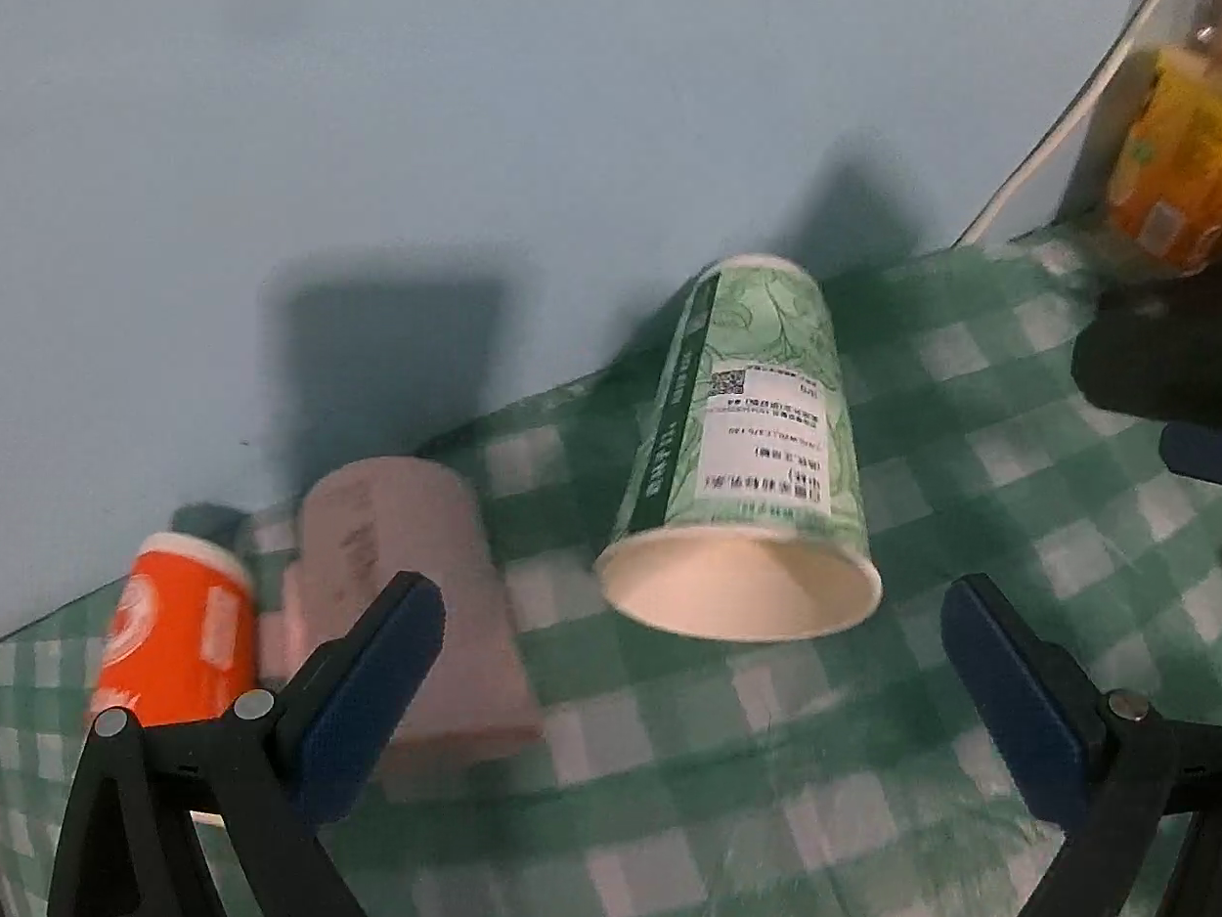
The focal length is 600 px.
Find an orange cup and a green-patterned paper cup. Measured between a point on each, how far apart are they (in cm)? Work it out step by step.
Orange cup: at (206, 671), depth ≈ 14.6 cm
Green-patterned paper cup: at (788, 538), depth ≈ 15.1 cm
Offset across the image ≈ 20.6 cm
Depth offset = 15.1 - 14.6 = 0.5 cm
Straight-line distance = sqrt(offset across the image^2 + depth offset^2) = sqrt(20.6^2 + 0.5^2) = 20.6 cm
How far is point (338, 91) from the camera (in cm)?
13.9
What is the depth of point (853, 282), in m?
0.311
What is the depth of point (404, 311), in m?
0.215
